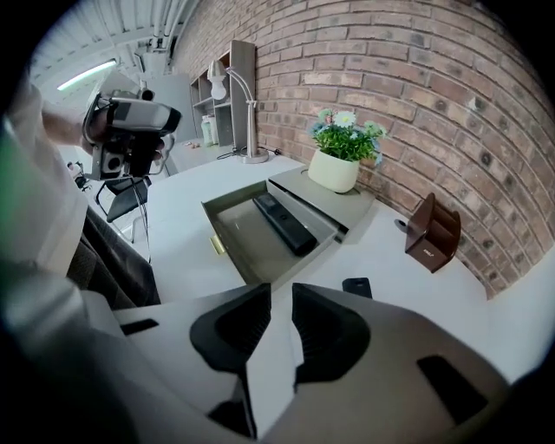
Less than 0.5 meters between the lens and the flower pot at (334, 169)? Write 1 for yes and 0 for no. 1
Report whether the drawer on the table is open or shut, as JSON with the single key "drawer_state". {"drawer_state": "open"}
the black remote at (284, 223) vs the point at (277, 145), which is further away
Tell me briefly. The point at (277, 145), by depth.
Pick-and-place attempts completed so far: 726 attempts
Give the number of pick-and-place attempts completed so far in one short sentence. So far, 726 pick-and-place attempts have been completed.
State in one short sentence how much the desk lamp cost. I can't tell from the photo how much the lamp cost.
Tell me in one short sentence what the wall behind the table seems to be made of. The wall seems to be made of brick.
What's the length of the vector from the black remote at (284, 223) to the flower pot at (334, 169)? Tell me briefly. Approximately 0.170 meters.
